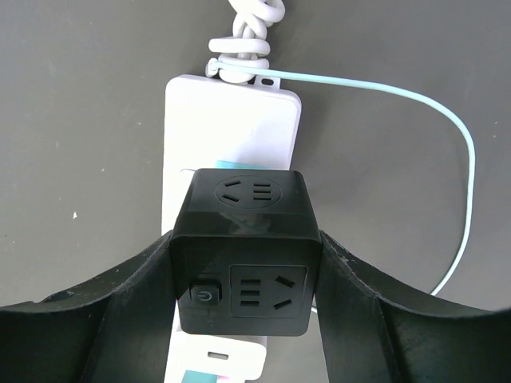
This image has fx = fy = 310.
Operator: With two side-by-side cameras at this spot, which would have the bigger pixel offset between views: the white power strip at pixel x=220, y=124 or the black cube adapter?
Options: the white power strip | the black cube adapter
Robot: the black cube adapter
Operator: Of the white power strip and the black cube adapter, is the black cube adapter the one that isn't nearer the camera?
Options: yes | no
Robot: no
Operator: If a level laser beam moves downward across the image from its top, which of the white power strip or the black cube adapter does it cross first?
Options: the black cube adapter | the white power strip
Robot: the white power strip
